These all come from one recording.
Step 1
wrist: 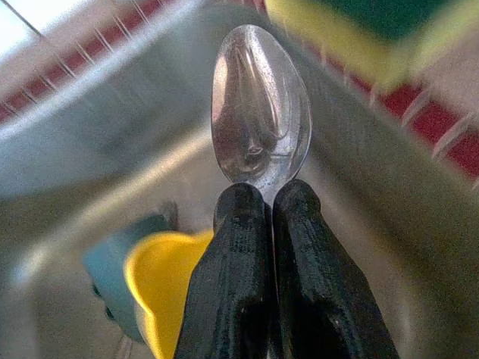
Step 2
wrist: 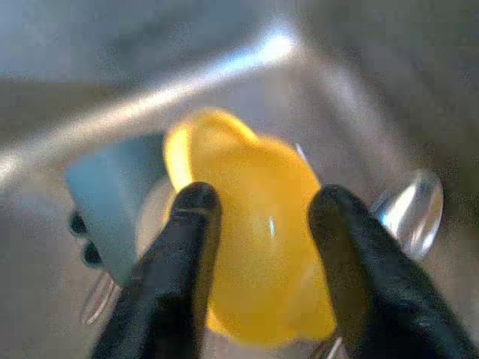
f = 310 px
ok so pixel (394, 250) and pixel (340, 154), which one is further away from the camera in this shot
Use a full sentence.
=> Given pixel (394, 250) and pixel (340, 154), the farther one from the lens is pixel (340, 154).
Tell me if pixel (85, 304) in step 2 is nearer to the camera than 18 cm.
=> No.
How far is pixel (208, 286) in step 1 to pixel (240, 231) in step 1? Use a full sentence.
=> As the crow flies, pixel (208, 286) in step 1 to pixel (240, 231) in step 1 is 1.5 cm.
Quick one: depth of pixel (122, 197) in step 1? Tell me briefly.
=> The camera depth at pixel (122, 197) in step 1 is 35.7 cm.
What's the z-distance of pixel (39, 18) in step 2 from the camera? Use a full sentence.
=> The z-distance from the camera to pixel (39, 18) in step 2 is 19.9 cm.
